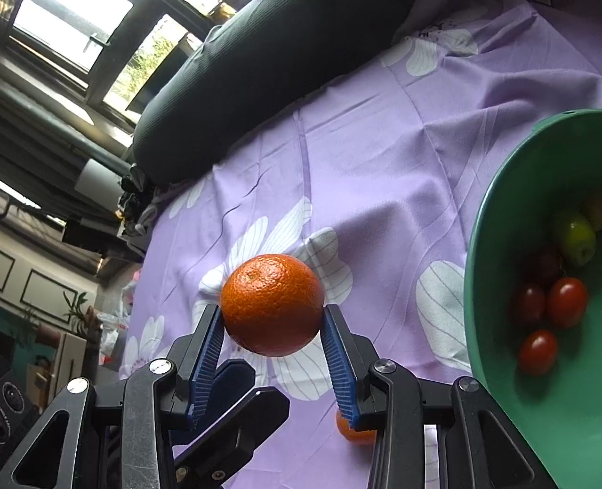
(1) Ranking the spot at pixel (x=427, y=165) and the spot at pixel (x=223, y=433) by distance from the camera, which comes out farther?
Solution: The spot at pixel (x=427, y=165).
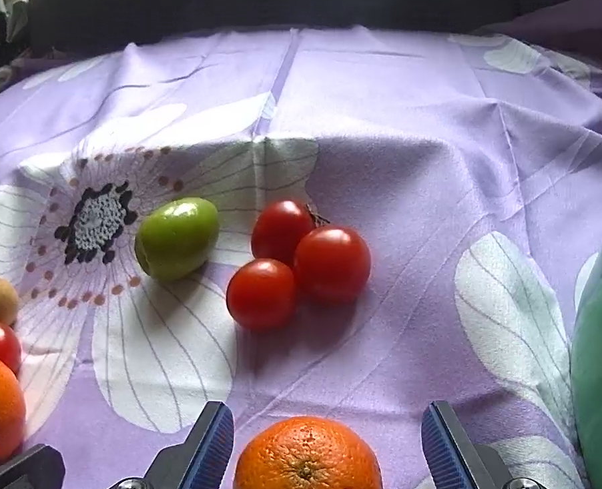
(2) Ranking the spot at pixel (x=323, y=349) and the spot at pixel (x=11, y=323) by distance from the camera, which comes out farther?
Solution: The spot at pixel (x=11, y=323).
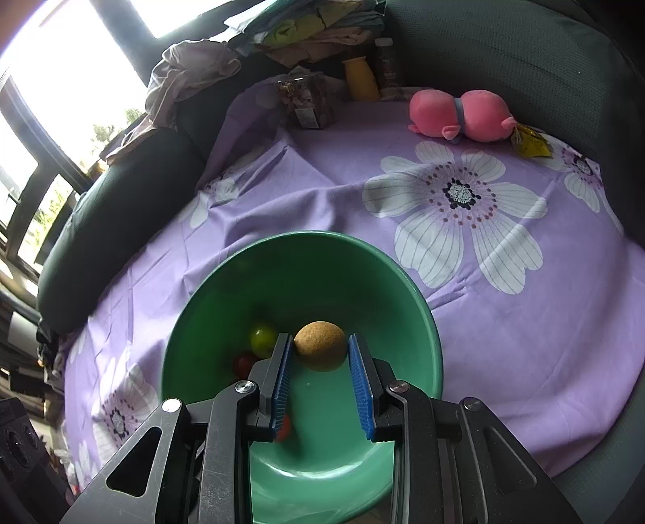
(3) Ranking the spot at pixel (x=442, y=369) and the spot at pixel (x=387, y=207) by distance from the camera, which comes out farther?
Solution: The spot at pixel (x=387, y=207).
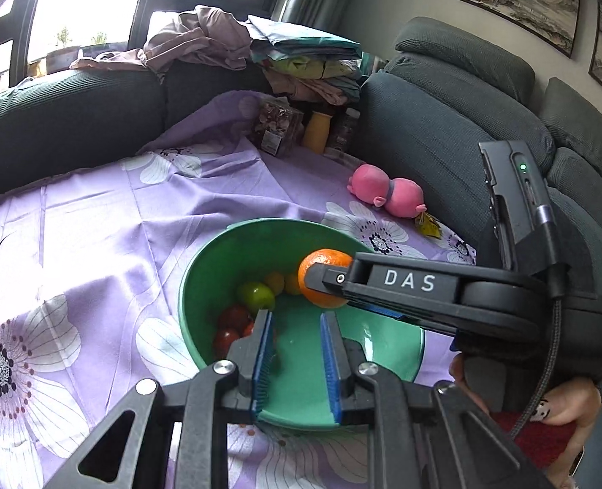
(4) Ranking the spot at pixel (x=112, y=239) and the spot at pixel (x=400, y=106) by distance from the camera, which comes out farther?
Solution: The spot at pixel (x=400, y=106).
